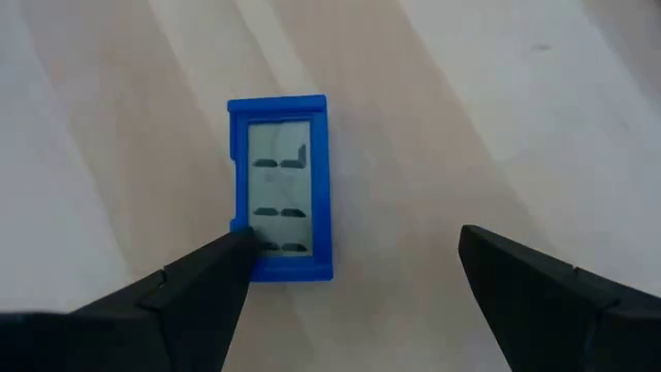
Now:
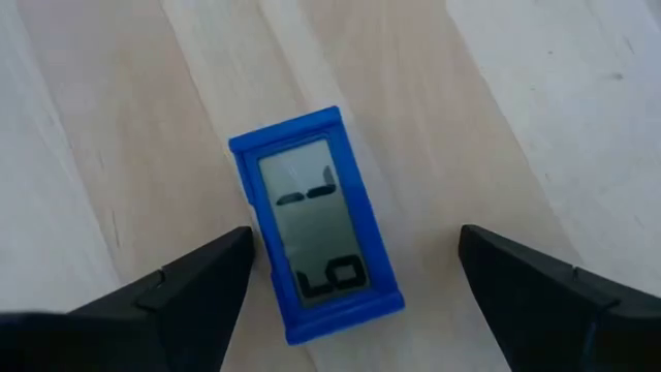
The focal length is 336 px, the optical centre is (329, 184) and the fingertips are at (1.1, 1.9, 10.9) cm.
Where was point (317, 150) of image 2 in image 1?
[300, 129]
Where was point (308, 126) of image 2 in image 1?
[297, 106]
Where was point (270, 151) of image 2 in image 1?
[260, 119]
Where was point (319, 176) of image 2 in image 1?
[295, 151]
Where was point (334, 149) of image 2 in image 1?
[313, 131]
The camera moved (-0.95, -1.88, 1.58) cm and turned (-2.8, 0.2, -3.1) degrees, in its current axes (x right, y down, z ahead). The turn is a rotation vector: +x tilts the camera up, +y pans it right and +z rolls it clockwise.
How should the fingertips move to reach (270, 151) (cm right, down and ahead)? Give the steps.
Same point in image 1: (260, 119)
Lens distortion: small
Without the rotation = (260, 119) rotated by (2.8, -0.2, 3.1) degrees = (262, 98)
Shift in y = 98 - 151 = -53 px
Pixels from centre = 98 - 184 = -86 px
Depth = (focal length · move down - pixels from centre · move ahead) / shift = (336 · (-1.88) - (-86) · 1.58) / (-53) = (-631.68 - (-135.88)) / (-53) = -495.8 / (-53) = 9.4 cm
Right of the camera = (x - centre x) · depth / focal length = (270 - 329) · 9.4 / 336 = -1.7 cm
Down from the camera = (y - centre y) · depth / focal length = (151 - 184) · 9.4 / 336 = -0.9 cm
Offset = (right, down, depth) - fingertips = (-1.7, -0.9, 9.4) - (1.1, 1.9, 10.9) = (-2.8, -2.8, -1.5) cm
Is that point where the fingertips would close? no
